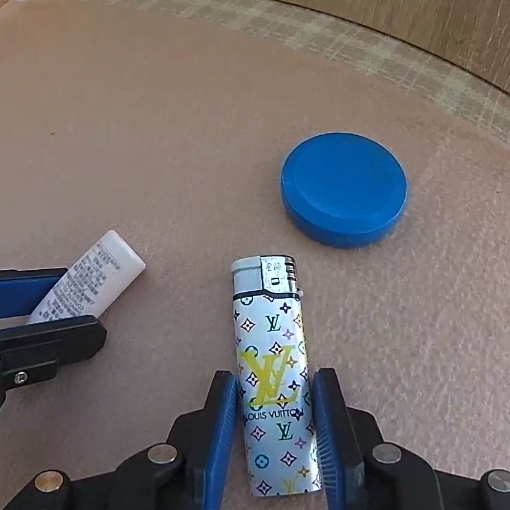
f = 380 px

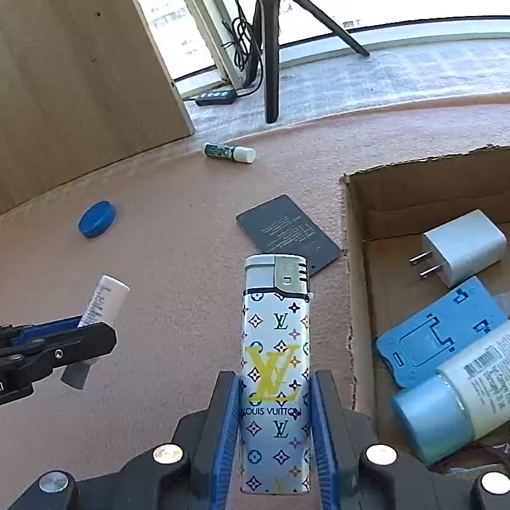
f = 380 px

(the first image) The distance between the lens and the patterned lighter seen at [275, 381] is 12 cm.
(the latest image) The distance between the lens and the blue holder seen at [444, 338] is 20 cm.
